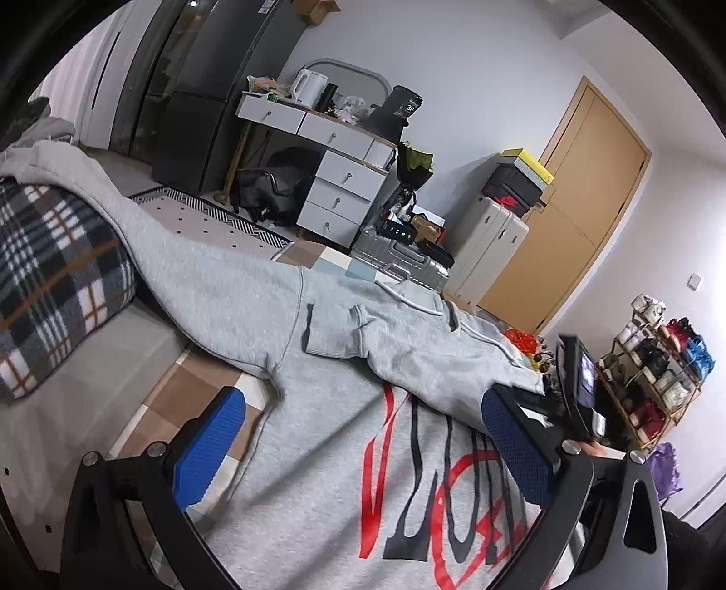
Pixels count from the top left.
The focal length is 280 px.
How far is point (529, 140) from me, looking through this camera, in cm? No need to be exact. Roughly 135cm from the viewpoint.
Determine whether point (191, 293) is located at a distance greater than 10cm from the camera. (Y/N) Y
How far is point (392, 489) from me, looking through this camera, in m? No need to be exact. Around 0.25m.
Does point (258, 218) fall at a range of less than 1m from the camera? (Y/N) N
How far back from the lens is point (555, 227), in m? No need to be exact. I'd estimate 1.61m.
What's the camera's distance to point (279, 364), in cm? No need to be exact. It's 31cm away.
